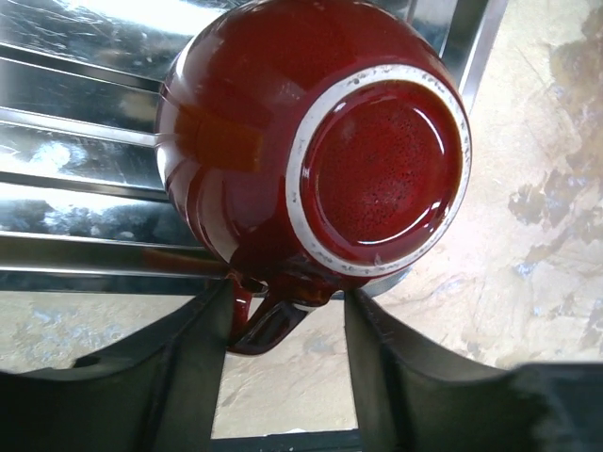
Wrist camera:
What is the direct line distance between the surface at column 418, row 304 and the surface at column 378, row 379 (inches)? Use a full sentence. The surface at column 418, row 304 and the surface at column 378, row 379 sit about 6.6 in from each other.
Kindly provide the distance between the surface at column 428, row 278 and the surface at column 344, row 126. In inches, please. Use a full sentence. distance from the surface at column 428, row 278 to the surface at column 344, row 126 is roughly 6.3 in
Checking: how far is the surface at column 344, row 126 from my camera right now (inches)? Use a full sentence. Measured from the camera, the surface at column 344, row 126 is 3.8 in away.
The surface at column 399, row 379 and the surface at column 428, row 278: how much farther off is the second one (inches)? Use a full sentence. The camera's distance to the surface at column 428, row 278 is greater than its distance to the surface at column 399, row 379 by 6.7 in.
